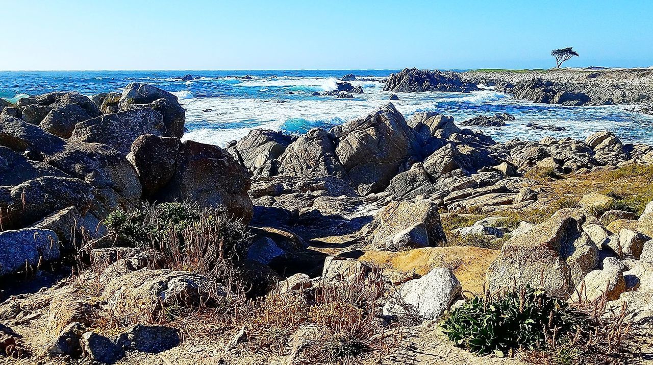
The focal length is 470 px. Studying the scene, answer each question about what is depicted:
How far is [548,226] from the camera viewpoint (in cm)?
737

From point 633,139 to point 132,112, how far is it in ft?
142

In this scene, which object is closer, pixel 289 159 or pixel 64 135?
pixel 64 135

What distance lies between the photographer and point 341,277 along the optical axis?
21.3 ft

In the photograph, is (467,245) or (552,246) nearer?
(552,246)

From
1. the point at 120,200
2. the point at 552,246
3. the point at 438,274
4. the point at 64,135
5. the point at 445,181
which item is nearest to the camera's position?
the point at 438,274

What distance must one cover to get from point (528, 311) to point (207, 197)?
9.51 m

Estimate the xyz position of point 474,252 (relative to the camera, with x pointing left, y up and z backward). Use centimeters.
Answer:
(-283, -134, -892)

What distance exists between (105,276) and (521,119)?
5667cm

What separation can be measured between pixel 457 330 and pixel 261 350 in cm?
189

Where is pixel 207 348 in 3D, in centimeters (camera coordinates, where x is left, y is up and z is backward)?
(112, -157, -439)

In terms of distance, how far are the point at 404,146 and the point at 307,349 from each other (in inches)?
892

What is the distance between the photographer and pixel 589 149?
3158cm

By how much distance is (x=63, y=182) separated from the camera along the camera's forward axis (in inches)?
324

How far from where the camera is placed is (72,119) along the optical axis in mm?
15773

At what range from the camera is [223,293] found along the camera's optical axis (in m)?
5.28

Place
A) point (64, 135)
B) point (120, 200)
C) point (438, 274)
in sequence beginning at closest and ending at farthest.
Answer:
1. point (438, 274)
2. point (120, 200)
3. point (64, 135)

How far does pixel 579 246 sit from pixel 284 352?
5.09 meters

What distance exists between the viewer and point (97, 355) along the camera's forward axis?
4180 millimetres

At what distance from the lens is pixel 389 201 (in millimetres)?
19156

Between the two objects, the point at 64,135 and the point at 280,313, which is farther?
the point at 64,135

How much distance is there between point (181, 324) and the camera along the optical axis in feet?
15.4

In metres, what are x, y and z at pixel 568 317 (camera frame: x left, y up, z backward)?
(-2.25, -1.26, -4.34)
